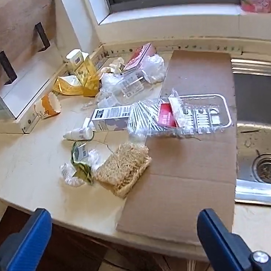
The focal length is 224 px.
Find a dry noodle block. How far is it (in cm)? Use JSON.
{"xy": [123, 168], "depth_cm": 34.5}
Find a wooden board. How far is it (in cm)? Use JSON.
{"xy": [6, 23], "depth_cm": 37.5}
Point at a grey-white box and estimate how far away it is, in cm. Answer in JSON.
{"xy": [112, 118], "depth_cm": 43.4}
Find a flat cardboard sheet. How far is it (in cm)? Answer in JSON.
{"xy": [182, 177], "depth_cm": 33.8}
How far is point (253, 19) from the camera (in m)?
0.459
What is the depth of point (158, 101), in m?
0.425
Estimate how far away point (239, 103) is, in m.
0.570
